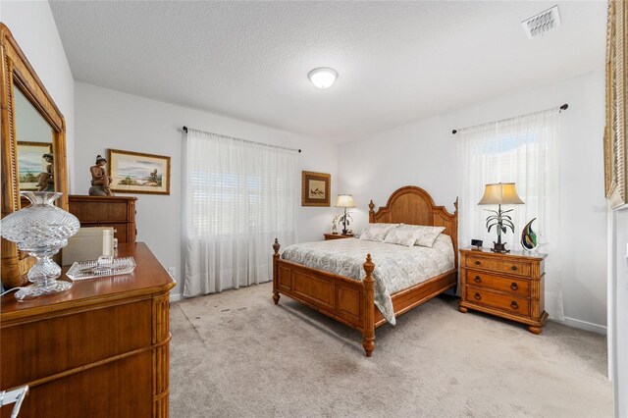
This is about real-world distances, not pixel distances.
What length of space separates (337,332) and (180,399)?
1.44 metres

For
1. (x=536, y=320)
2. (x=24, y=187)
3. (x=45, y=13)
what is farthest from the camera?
(x=536, y=320)

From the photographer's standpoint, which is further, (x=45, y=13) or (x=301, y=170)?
(x=301, y=170)

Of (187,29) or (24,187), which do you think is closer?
(24,187)

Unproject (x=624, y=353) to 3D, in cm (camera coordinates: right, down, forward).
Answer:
(97, 45, 82)

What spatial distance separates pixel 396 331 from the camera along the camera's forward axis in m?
2.63

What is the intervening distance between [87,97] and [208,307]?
280 cm

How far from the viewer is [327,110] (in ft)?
12.0

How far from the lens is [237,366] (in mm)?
2059

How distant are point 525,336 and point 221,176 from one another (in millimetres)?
4072

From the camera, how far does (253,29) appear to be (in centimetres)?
204

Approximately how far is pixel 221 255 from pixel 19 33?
300 centimetres

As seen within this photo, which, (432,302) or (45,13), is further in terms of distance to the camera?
(432,302)

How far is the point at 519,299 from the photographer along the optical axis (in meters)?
2.69

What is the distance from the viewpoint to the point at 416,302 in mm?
2842

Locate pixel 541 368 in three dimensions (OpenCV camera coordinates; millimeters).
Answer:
(1756, 1233, 2025)

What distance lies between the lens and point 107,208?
2.28m

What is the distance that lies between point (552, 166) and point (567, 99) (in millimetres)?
720

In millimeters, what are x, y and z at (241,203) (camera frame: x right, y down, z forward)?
(-1130, -85, 4105)

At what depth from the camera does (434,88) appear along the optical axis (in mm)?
2996

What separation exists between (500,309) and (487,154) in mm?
1868

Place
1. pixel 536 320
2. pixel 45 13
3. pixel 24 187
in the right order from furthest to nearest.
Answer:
pixel 536 320
pixel 45 13
pixel 24 187

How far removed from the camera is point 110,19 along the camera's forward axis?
195cm
